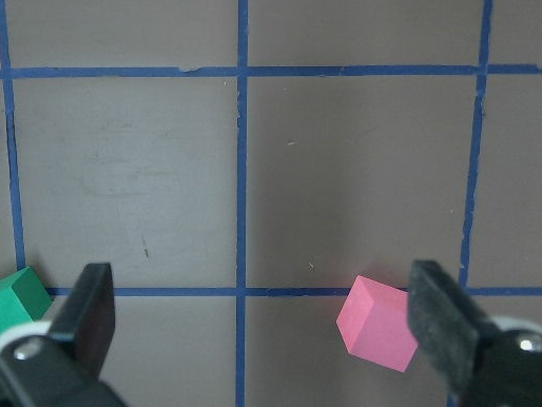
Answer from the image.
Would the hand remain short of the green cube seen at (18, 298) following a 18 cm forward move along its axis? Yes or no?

yes

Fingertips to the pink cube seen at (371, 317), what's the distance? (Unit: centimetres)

about 35.5 cm

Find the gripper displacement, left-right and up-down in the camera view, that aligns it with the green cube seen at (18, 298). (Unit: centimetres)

22.0 cm to the left and 16.9 cm down

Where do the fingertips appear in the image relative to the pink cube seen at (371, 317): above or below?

above

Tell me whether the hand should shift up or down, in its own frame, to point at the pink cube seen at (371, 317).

down

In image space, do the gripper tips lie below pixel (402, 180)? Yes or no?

yes

